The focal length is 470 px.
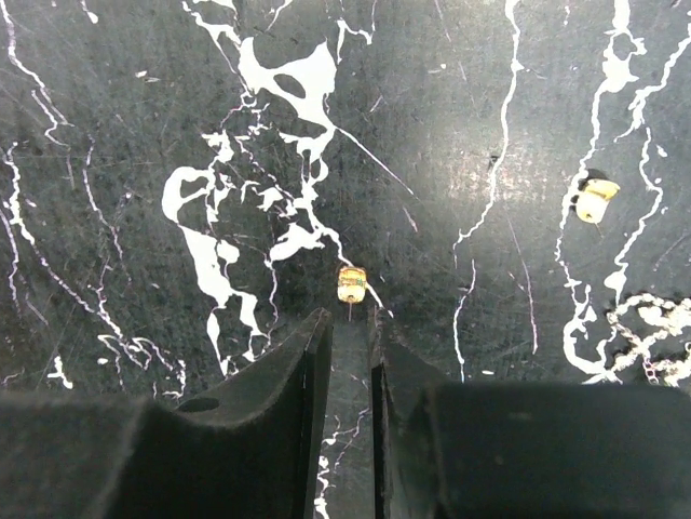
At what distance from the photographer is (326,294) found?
0.168 metres

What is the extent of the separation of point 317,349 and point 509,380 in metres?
0.093

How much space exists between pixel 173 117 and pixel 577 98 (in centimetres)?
12.0

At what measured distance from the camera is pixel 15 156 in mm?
152

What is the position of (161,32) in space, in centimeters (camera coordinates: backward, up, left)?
(-13.3, 6.3, 5.1)

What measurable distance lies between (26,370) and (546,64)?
0.219m

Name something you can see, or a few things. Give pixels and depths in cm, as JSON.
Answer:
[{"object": "tiny gold stud", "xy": [350, 284], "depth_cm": 16.0}]

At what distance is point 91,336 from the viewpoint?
0.600 ft

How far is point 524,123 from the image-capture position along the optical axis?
0.137 meters

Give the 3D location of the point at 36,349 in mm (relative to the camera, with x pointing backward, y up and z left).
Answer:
(-187, -35, 120)

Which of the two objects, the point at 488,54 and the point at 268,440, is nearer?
the point at 268,440

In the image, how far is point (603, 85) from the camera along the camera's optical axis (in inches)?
5.16

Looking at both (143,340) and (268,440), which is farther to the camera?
(143,340)

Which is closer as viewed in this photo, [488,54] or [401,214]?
[488,54]

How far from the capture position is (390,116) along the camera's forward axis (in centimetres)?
13.9

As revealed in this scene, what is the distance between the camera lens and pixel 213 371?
18.7cm

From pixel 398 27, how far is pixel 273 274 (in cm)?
8.8

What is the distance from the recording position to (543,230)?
0.152 m
